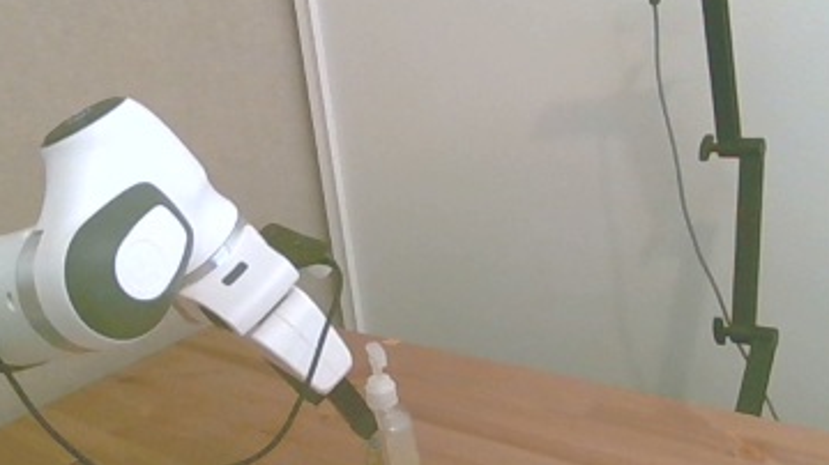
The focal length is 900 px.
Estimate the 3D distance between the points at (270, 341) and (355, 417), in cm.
14.0
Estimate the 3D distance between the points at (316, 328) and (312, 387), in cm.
18.7
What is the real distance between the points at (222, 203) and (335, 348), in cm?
13.9
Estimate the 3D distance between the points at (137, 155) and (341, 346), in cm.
20.3
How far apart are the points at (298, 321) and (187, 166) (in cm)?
13.8
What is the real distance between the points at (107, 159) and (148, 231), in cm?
6.0
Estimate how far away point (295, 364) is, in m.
0.657
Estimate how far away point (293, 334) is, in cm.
65.5
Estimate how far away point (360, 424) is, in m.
0.756
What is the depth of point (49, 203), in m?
0.602
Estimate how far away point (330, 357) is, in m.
0.669
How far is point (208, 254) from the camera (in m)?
0.665
